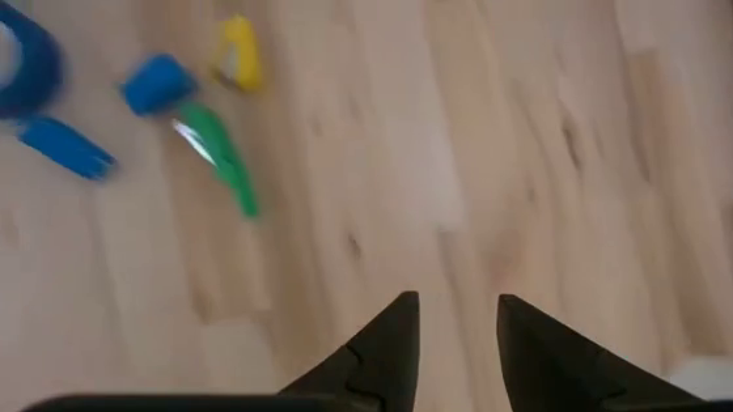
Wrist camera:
Report the distance the tape roll at 30,83 lies ahead of the fingertips along the gripper's heading. Give it in mm.
Answer: 151
Along the line the hand is pointing, how far ahead of the fingertips does the green clip at 199,126 lie? Give it in mm.
Answer: 158
Would a move to the left bring the gripper in line with the green clip at 199,126?
Answer: yep
Compute the x-y correction (end-effector frame, no approach) needed to point the gripper at the tape roll at 30,83. Give it in mm. Count left and up as positive.
Answer: [+224, +53]
